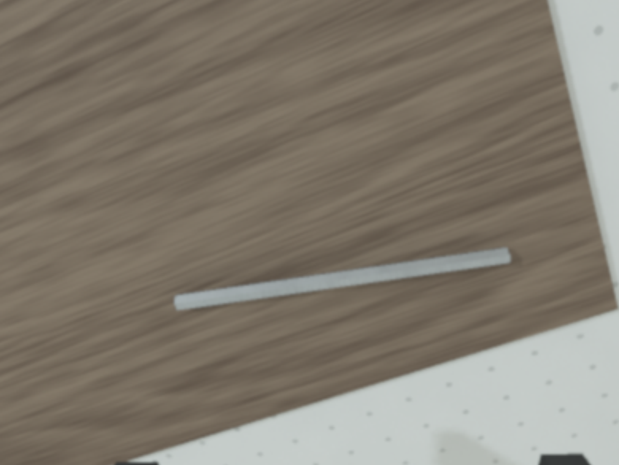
> What distance separates pixel <48, 256> from the camera, in centimetres?
Approx. 13.2cm
> What's the z-distance of pixel <599, 10> from the camera, in centimetres?
Approx. 9.8cm
> How far off is pixel <180, 113> from whoever took this picture, in centimetres?
Approx. 11.2cm
> What depth does the camera see pixel <23, 97> at, in centimetres?
Approx. 11.2cm
> Pixel <581, 35> or pixel <65, 248>: which one is farther away from the camera?
Pixel <65, 248>
> depth from camera for pixel <248, 127>
(in centimetres)
Approx. 11.2cm
